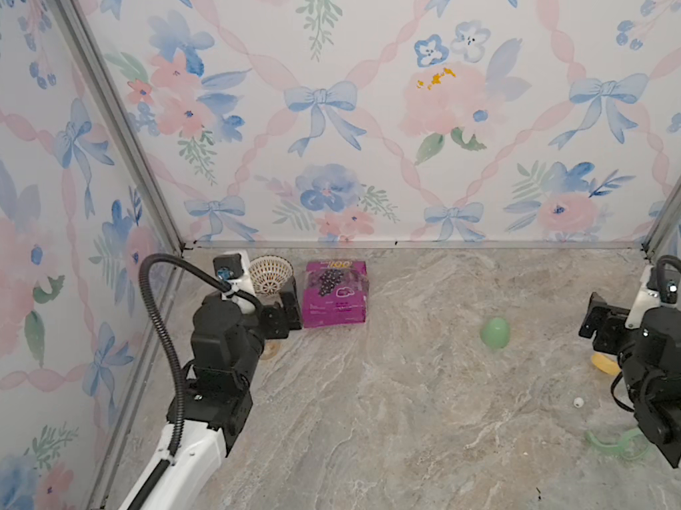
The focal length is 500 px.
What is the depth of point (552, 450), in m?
0.91
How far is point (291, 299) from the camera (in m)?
0.72
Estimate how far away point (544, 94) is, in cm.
98.1
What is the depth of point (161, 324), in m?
0.51
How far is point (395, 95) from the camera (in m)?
0.98
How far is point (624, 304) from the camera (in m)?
1.12
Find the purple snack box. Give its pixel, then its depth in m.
(335, 292), 1.057 m
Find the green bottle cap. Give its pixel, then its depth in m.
(495, 332), 1.044 m
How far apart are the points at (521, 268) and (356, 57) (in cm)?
60.1
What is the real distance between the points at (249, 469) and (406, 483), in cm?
28.1
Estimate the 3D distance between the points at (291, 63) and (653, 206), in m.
0.88
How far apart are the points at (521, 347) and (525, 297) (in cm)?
13.8
